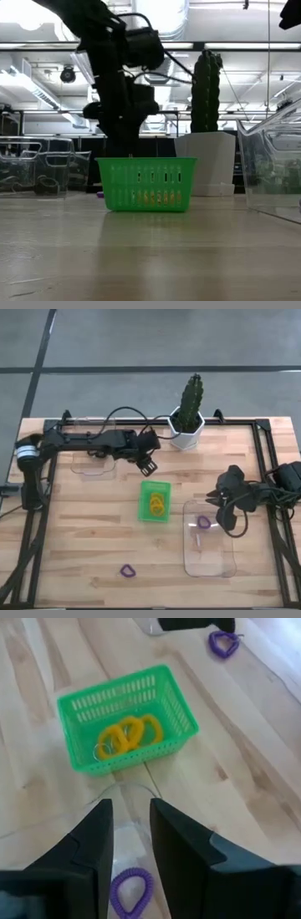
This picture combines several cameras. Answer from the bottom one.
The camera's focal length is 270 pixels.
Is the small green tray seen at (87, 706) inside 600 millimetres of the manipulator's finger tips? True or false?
true

